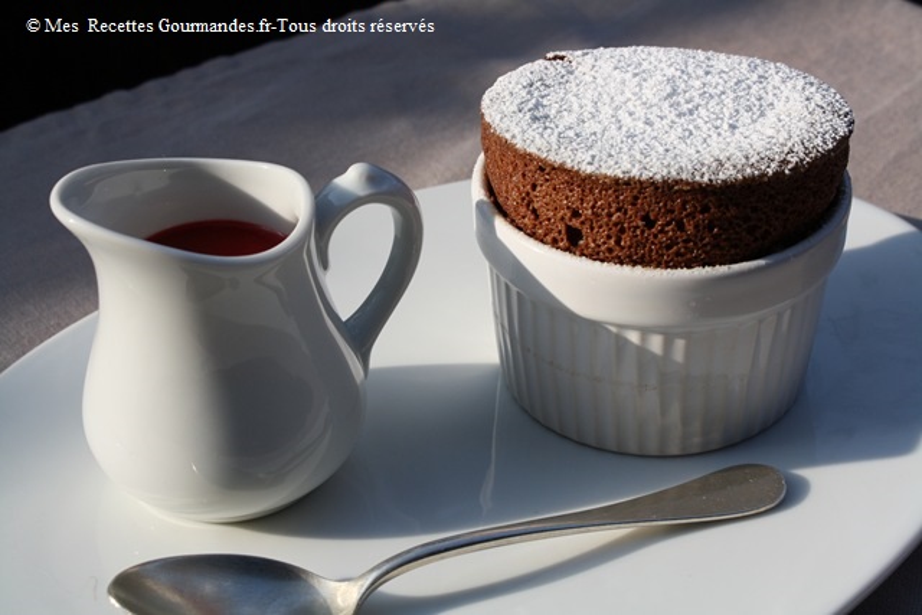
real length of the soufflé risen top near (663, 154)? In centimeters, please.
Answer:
8.4 cm
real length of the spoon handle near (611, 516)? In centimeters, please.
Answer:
9.8 cm
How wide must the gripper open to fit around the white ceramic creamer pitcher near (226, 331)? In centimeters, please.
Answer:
8.0 cm
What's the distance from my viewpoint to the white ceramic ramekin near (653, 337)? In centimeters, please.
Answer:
40.7 cm
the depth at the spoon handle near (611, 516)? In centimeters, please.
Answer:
39.6 cm
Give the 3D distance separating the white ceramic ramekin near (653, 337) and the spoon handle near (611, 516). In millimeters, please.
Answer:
43 mm
